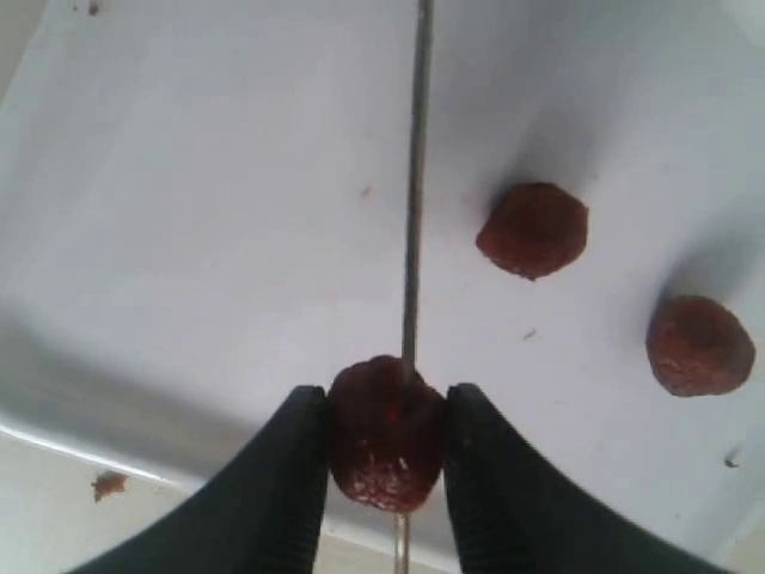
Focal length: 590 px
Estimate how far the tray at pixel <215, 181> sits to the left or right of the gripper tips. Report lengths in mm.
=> 40 mm to the left.
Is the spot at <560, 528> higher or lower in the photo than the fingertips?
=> Lower.
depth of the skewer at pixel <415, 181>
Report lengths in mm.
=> 149 mm.
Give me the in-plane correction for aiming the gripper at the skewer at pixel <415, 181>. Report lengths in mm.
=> 8 mm to the right, 41 mm up.
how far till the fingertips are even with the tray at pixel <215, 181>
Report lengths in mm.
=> 37 mm.
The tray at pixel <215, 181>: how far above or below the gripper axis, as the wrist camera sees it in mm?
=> 43 mm up.
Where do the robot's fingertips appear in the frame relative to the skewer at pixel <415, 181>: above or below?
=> Below.
